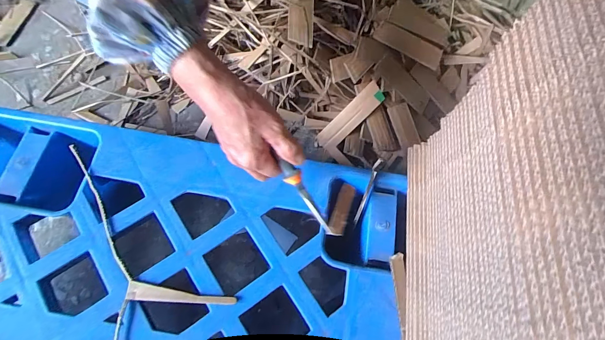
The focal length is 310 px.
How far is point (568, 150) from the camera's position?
0.15m

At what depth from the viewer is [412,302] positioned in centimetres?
34.7

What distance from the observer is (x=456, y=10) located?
1.985 feet

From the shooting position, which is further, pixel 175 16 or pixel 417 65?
pixel 417 65

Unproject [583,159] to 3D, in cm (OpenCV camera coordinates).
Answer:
(13.3, -0.5, 14.6)

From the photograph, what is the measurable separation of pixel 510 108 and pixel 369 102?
14.23 inches

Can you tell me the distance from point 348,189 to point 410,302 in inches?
5.72

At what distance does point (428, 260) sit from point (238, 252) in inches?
11.77

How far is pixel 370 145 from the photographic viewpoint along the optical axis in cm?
57.6

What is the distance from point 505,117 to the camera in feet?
0.67

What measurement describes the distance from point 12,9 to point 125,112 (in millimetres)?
375

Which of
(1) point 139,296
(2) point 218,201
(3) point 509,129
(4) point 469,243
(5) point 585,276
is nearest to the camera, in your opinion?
(5) point 585,276

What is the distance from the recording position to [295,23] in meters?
0.48

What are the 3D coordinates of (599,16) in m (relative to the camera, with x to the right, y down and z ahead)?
(0.135, -0.070, 0.140)

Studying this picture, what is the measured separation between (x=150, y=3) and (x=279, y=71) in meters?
0.31

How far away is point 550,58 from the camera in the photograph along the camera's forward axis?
173 mm

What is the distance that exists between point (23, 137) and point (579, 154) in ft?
1.93

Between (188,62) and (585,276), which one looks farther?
(188,62)

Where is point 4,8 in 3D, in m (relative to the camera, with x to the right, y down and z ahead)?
(-0.632, -0.343, 0.656)

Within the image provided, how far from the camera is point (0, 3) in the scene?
0.66 m

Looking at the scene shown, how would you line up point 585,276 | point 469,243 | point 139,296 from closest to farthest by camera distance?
point 585,276 → point 469,243 → point 139,296

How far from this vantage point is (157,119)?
52.5 cm

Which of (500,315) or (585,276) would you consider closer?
(585,276)
